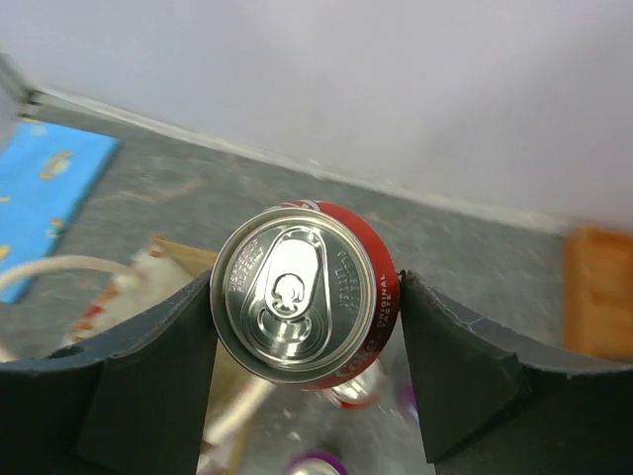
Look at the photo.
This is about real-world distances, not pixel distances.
Straight-line distance, the spot at (360, 19) to the spot at (531, 235): 37.6 cm.
Judging by eye, the spot at (364, 230) is 12.4 cm from the camera.
Along the camera's viewing axis, the spot at (119, 286) is 37.6 cm out.
